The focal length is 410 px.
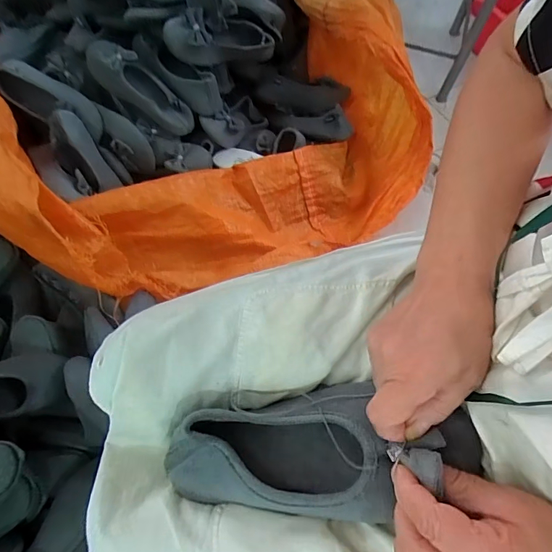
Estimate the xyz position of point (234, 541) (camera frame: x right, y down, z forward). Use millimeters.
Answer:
(-30, 189, 289)

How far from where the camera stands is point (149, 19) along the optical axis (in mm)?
901

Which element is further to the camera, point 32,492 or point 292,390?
point 32,492

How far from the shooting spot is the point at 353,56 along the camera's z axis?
0.97 metres

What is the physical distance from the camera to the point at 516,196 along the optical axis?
29.3 centimetres

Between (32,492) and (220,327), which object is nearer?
(220,327)

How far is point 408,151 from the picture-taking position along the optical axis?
953 mm

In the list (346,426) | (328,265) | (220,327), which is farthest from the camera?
(328,265)

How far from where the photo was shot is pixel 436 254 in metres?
0.30

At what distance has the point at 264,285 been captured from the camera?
37.7cm

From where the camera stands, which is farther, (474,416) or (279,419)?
(279,419)

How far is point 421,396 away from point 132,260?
0.67 m

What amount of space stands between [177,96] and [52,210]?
0.37 m

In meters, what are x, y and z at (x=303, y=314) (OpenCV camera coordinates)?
(0.024, 0.034, 0.356)

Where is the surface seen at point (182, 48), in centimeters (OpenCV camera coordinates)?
(-19.4, -47.4, 85.1)

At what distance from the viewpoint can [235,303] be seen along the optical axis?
0.36 m

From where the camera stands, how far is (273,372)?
13.51 inches

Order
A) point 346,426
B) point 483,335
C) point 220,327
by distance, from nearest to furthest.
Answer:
point 483,335 < point 346,426 < point 220,327

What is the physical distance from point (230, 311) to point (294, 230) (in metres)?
0.55

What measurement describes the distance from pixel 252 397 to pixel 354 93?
958 millimetres

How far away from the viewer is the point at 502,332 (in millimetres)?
265

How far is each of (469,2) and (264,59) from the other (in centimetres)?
63.8

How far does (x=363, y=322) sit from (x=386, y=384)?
96 mm
